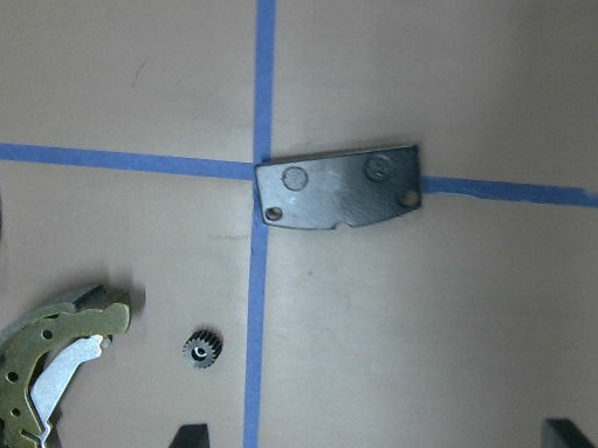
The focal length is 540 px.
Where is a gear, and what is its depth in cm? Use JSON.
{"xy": [203, 349], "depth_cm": 33.2}
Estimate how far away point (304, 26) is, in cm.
28.2
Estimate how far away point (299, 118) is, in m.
0.297
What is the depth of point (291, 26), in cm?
28.3
